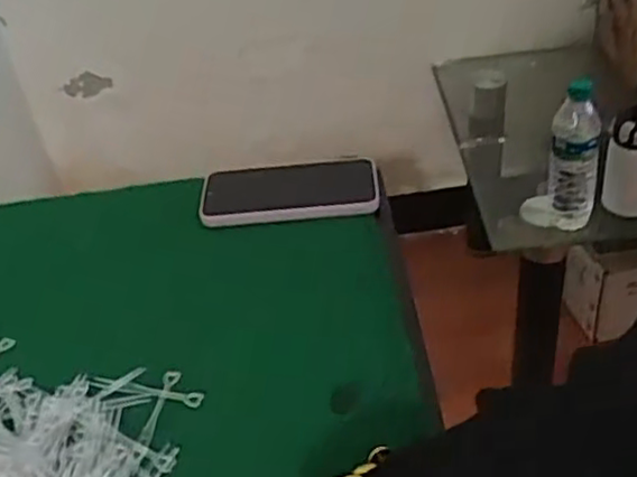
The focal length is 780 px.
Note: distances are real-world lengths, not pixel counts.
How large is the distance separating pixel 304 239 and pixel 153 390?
7.49 inches

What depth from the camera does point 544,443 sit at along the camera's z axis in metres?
0.441

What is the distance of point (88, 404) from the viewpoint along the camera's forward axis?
1.739 feet

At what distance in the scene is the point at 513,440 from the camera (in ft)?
1.441

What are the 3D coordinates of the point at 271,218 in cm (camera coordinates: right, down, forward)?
(-4.0, -1.7, 67.4)

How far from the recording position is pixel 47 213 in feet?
2.295

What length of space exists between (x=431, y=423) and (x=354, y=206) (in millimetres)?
225

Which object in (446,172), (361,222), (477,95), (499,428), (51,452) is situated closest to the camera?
(499,428)

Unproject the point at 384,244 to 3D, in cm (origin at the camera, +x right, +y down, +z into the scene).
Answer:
(5.5, 0.5, 66.1)

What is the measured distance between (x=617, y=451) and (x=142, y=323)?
16.31 inches

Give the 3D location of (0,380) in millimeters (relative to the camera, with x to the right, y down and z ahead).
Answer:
(-224, 100, 563)

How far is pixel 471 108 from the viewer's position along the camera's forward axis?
148.7 cm

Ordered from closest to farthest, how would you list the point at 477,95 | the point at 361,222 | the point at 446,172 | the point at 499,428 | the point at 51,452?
the point at 499,428, the point at 51,452, the point at 361,222, the point at 477,95, the point at 446,172

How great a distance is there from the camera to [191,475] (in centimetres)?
48.2

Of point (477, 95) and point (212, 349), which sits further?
point (477, 95)

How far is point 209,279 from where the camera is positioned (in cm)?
67.3

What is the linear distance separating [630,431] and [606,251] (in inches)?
37.89

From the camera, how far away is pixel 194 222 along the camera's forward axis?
681 millimetres

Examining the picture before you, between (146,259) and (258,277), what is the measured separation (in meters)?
0.097

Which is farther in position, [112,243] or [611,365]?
[112,243]

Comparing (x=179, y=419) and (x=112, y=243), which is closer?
(x=179, y=419)

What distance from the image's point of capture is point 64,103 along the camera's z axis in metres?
1.651

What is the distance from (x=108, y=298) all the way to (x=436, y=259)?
111.5cm
